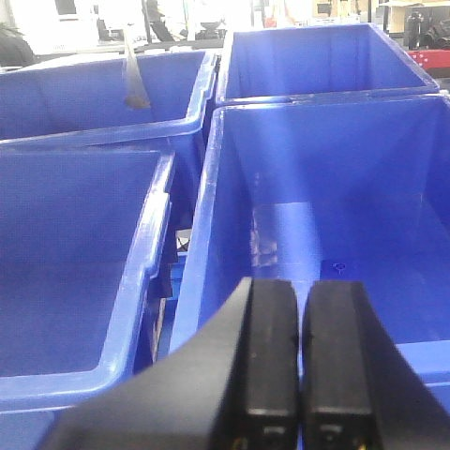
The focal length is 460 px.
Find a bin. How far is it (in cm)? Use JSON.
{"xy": [288, 65], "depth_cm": 111.5}
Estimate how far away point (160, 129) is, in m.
0.575
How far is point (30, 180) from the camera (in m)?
0.569
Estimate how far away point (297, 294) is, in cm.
58.1
